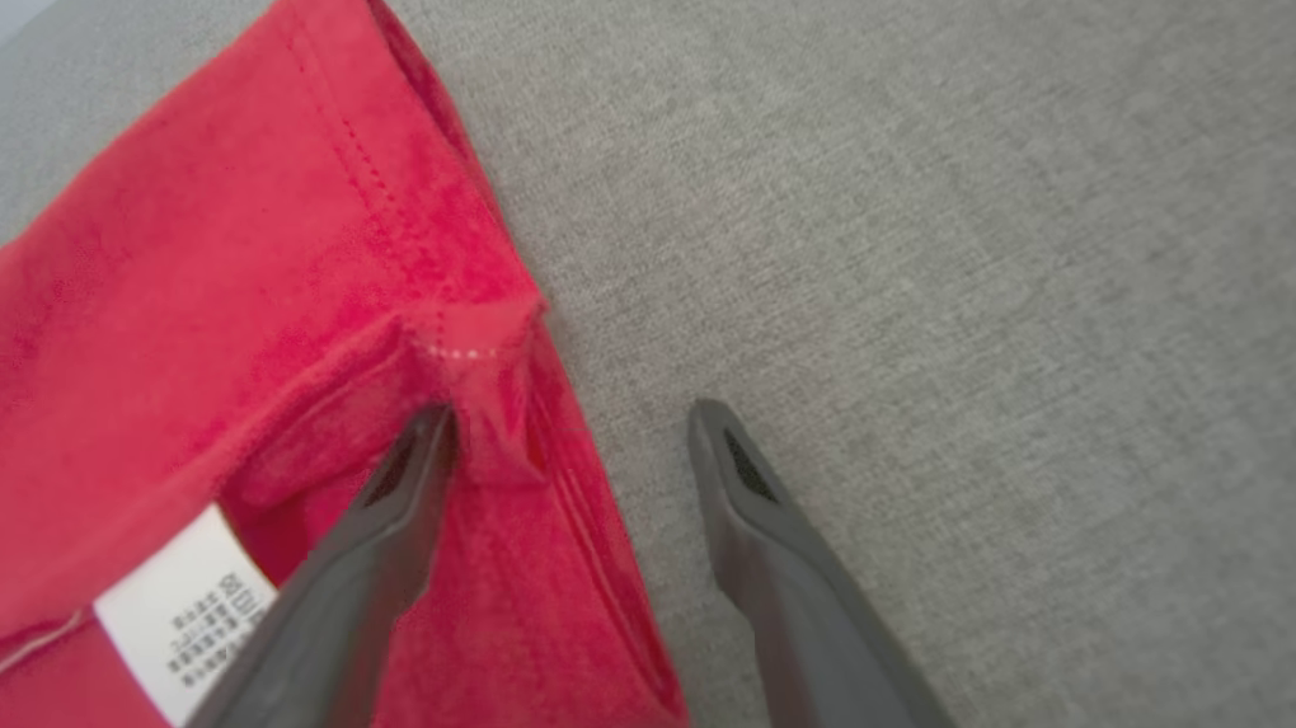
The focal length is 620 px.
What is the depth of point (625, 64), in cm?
12.8
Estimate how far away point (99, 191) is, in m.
0.12
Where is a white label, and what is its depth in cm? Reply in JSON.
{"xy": [182, 609], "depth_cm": 9.7}
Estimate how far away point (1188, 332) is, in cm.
8.4
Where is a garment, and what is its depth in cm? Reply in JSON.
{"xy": [262, 289], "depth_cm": 11.4}
